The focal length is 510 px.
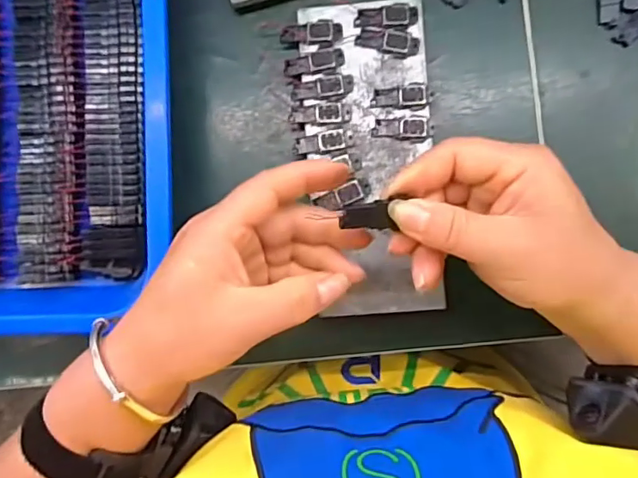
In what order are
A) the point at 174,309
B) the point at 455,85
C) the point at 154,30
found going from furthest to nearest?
1. the point at 455,85
2. the point at 154,30
3. the point at 174,309

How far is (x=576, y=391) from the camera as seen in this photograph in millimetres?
264

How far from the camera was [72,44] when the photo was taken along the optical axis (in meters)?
0.328

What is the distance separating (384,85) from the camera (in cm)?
32.0

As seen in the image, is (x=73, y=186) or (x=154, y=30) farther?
(x=73, y=186)

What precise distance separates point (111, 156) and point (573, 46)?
30.2cm

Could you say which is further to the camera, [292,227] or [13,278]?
[13,278]

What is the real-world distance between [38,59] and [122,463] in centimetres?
25.3

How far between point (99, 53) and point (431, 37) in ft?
0.697

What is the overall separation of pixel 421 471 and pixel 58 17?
1.137ft

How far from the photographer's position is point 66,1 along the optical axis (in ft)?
1.077

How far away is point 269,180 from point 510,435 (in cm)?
17.3

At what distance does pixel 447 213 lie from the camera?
23.1 centimetres

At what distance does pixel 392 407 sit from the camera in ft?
0.927

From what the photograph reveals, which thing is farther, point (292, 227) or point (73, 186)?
point (73, 186)

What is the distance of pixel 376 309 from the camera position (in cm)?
31.4

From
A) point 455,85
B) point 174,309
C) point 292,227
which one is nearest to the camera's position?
point 174,309

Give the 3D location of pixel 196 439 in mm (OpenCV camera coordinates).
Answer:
(-68, 111, 280)

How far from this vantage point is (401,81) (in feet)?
1.048

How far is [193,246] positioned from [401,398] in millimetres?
153

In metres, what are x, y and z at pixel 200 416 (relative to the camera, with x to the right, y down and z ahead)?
(-0.068, 0.102, 0.291)

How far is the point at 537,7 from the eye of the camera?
0.321 metres

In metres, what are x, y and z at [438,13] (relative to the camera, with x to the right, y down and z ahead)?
(0.077, -0.145, 0.325)
